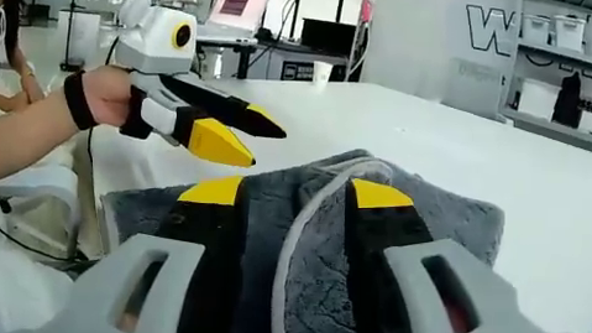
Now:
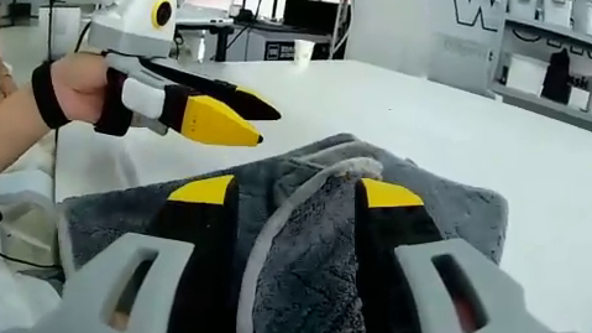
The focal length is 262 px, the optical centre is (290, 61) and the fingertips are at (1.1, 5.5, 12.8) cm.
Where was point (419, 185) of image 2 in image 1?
[425, 196]
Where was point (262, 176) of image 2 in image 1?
[286, 182]
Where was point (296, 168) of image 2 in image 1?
[318, 175]
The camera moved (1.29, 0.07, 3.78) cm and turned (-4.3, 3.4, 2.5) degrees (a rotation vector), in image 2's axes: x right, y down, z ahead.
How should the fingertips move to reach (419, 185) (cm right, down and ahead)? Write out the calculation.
In image 1: (425, 196)
Lens distortion: too large to triangulate
Depth ≈ 23.6 cm
Right of the camera ≈ 14.1 cm
Down from the camera ≈ 13.4 cm
From the fingertips = (right, down, depth) − fingertips = (14.1, 13.4, 23.6) − (1.1, 5.5, 12.8) = (13.0, 7.9, 10.8) cm
Between the fingers? no
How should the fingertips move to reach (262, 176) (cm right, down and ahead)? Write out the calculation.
In image 1: (286, 182)
Lens distortion: too large to triangulate
Depth ≈ 23.9 cm
Right of the camera ≈ -2.7 cm
Down from the camera ≈ 11.3 cm
From the fingertips = (right, down, depth) − fingertips = (-2.7, 11.3, 23.9) − (1.1, 5.5, 12.8) = (-3.8, 5.8, 11.1) cm
Between the fingers? no
